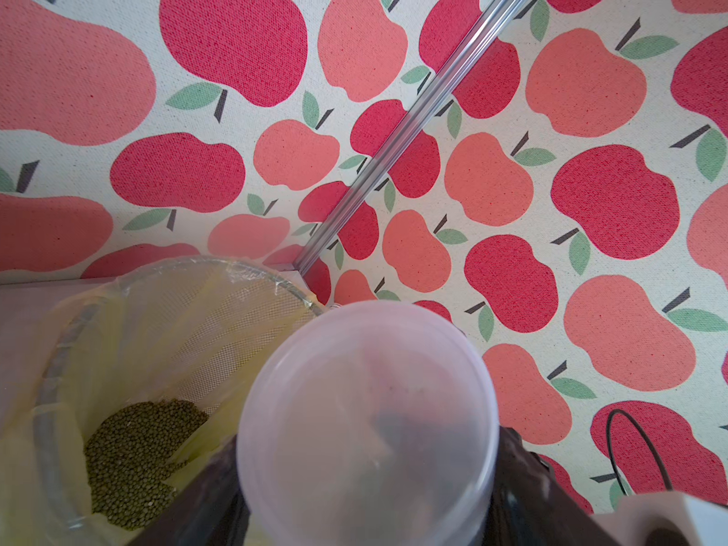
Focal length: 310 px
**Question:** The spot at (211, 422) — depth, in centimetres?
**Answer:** 37.4 centimetres.

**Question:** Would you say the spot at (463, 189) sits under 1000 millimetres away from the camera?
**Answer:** Yes.

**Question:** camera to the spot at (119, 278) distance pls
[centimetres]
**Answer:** 22.4 centimetres.

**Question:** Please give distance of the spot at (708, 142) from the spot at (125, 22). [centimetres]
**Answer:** 74.8 centimetres.

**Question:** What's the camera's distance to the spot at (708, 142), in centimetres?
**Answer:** 42.2 centimetres.

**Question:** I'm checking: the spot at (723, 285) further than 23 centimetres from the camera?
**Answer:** Yes.

